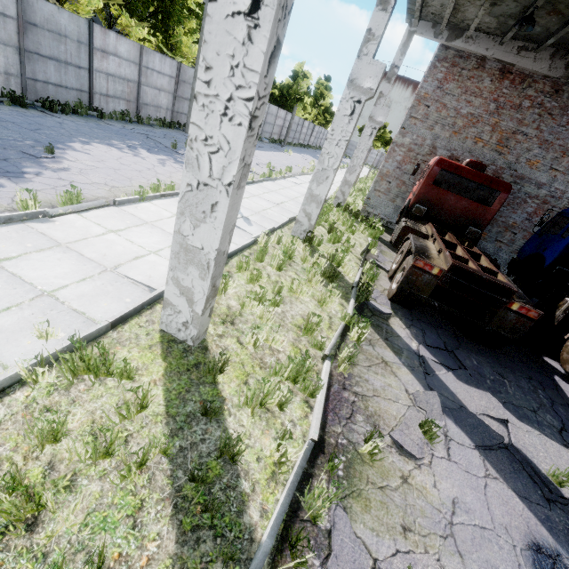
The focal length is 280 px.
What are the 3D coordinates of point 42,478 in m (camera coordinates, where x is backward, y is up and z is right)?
(-2.32, -1.59, -1.98)

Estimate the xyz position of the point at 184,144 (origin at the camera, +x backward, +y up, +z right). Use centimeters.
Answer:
(-1584, 779, -557)

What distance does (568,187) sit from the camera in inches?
489

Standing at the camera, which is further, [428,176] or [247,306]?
[428,176]

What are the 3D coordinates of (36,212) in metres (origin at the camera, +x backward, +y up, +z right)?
(-5.27, 1.34, -4.59)

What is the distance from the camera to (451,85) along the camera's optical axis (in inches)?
490

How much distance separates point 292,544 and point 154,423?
1.71 m

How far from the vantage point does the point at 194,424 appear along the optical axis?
3.10m

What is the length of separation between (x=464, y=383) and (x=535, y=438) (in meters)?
1.22

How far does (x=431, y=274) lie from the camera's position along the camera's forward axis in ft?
20.9

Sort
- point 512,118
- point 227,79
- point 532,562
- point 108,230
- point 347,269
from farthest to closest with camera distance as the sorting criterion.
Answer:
point 512,118 > point 347,269 > point 108,230 > point 532,562 > point 227,79

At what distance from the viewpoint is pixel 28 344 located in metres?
3.23

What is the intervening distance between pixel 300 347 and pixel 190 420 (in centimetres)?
213

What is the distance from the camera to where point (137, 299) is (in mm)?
4418

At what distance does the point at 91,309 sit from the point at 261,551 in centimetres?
350

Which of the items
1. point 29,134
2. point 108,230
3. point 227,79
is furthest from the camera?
point 29,134

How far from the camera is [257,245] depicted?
25.0ft

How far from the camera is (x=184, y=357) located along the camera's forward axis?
3.79 metres

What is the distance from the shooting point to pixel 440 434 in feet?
13.6

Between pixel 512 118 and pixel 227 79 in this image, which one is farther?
pixel 512 118

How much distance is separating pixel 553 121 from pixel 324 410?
1574cm

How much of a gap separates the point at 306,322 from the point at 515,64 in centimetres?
1393
